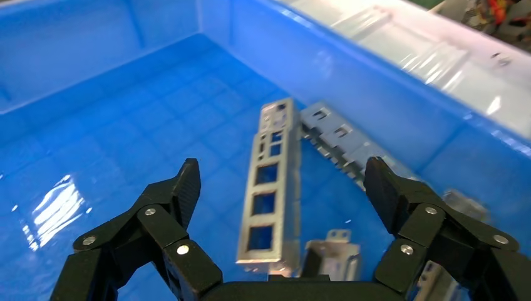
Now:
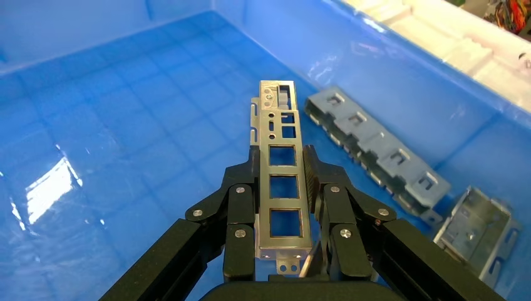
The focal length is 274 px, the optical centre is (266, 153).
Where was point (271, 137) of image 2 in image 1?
[260, 158]
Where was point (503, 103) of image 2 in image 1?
[468, 111]
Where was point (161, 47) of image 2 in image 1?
[154, 74]
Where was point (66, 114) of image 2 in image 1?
[70, 146]
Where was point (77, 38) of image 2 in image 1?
[74, 72]
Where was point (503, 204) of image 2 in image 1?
[480, 202]
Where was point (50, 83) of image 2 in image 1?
[52, 117]
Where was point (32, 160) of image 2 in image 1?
[43, 192]
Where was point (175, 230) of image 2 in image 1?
on the gripper
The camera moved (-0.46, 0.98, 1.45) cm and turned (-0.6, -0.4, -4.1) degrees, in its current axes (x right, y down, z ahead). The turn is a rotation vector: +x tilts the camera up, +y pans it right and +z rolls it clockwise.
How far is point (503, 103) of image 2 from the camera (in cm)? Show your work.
In image 1: (468, 111)
Lens distortion: small
With the camera's turn undone = (468, 111) rotated by (0.6, 0.4, 4.1) degrees = (474, 123)
Parallax in x = 474 - 503 = -29 px
Pixels from centre = 474 - 266 = 208 px
Depth = (focal length * move right - pixels from centre * move ahead) / parallax = (274 * (-0.46) - 208 * 1.45) / (-29) = (-126.04 - 301.6) / (-29) = -427.64 / (-29) = 14.7 cm
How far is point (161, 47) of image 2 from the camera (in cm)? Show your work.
In image 1: (154, 74)
Lens distortion: small
With the camera's turn undone = (154, 74) rotated by (0.6, 0.4, 4.1) degrees = (162, 63)
Parallax in y = 63 - 47 = 16 px
Pixels from centre = 63 - 153 = -90 px
Depth = (focal length * move down - pixels from centre * move ahead) / parallax = (274 * 0.98 - (-90) * 1.45) / 16 = (268.52 - (-130.5)) / 16 = 399.02 / 16 = 24.9 cm
